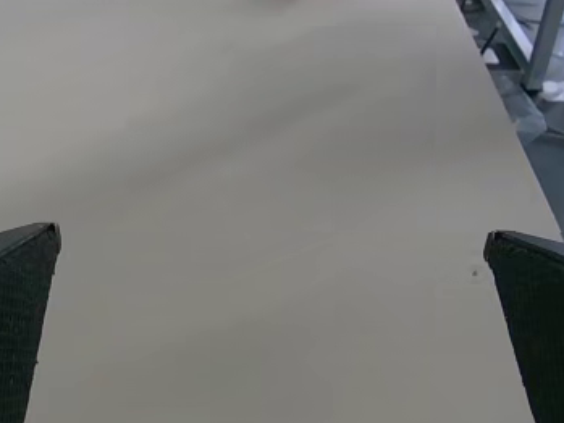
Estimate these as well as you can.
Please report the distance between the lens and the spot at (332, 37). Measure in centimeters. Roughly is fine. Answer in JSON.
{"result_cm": 37}

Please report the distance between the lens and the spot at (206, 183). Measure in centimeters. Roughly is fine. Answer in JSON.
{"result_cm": 26}

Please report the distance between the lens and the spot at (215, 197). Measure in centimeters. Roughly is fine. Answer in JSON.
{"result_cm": 26}

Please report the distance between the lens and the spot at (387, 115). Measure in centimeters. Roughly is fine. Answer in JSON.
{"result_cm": 30}

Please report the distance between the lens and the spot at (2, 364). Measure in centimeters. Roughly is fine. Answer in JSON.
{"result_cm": 7}

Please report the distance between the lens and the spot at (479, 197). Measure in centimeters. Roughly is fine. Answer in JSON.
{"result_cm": 25}

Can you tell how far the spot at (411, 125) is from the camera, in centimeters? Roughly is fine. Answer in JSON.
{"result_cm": 29}

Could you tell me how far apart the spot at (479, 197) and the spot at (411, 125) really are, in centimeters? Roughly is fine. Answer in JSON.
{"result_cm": 6}

